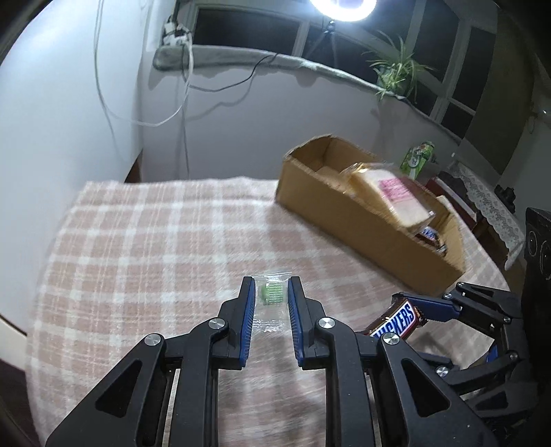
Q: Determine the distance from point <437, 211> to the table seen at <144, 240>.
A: 42.7 cm
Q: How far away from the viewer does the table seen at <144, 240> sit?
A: 18.7 cm
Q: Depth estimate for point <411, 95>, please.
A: 58.9 cm
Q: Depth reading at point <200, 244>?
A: 20.1 cm
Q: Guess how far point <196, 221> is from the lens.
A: 22.1 cm
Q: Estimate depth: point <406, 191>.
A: 23.9 cm
